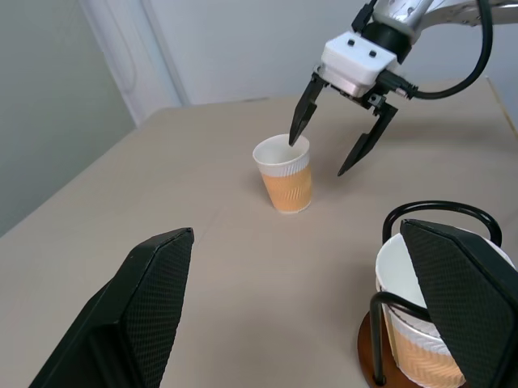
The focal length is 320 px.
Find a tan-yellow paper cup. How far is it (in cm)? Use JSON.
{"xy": [283, 165], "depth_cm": 37.2}
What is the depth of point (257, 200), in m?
0.447
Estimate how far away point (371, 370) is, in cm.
24.4
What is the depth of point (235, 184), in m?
0.490
